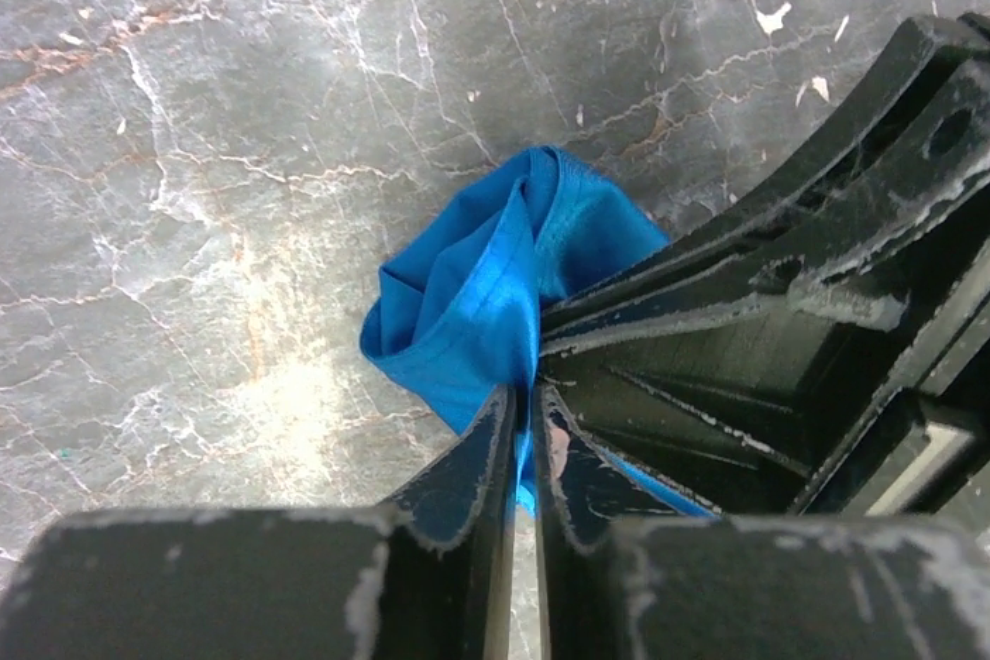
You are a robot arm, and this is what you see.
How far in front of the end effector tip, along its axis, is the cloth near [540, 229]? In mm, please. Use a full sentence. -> Ignoring sideways offset, the cloth near [540, 229] is ahead of the fingertips along the approach axis by 28 mm.
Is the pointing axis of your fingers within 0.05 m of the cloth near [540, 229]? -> yes
